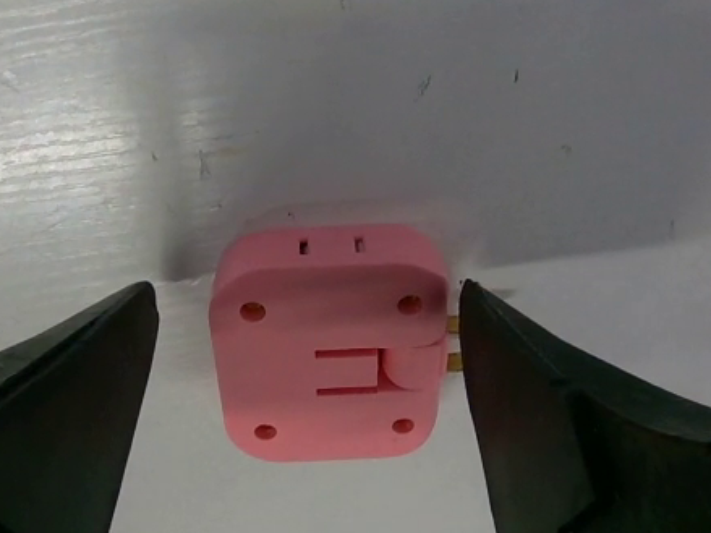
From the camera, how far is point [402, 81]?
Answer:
approx. 13.4 centimetres
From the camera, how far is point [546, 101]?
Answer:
approx. 13.9 centimetres
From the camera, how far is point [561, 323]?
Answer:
approx. 17.5 centimetres
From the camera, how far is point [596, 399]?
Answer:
approx. 8.3 centimetres
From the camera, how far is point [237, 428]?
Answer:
approx. 16.7 centimetres
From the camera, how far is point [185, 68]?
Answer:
approx. 12.8 centimetres
